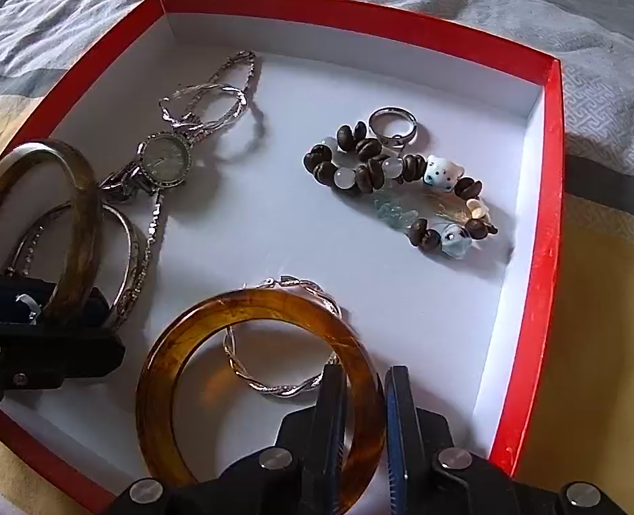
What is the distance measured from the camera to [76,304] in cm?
11.3

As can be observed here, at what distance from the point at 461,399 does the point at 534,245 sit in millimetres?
53

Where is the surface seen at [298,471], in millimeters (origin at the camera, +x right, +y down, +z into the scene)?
(-5, 42, 75)

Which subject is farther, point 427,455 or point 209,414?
point 209,414

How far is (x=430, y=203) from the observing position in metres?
0.14

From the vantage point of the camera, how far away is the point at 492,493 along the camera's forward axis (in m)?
0.06

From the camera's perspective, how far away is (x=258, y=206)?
154 mm

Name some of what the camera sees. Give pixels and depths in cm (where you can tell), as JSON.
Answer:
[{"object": "ring", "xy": [393, 122]}, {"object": "red box", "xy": [549, 188], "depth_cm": 11.6}, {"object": "beaded bracelet", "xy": [396, 188]}, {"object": "silver chain bracelet", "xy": [275, 382]}, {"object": "dark olive bangle", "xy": [76, 210]}, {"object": "amber bangle", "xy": [195, 344]}]

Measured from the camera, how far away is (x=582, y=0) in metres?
0.26

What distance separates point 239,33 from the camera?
192 mm

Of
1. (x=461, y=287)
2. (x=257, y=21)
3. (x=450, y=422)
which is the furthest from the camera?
(x=257, y=21)

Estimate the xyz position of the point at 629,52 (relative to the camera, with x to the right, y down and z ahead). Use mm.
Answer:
(218, -152, 210)

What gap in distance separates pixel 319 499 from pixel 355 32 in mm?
180

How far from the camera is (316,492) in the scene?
0.07 m

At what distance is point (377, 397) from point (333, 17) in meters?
0.16

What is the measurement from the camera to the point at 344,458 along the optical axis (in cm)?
10.9

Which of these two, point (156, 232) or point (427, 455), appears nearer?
point (427, 455)

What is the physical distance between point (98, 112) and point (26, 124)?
0.04m
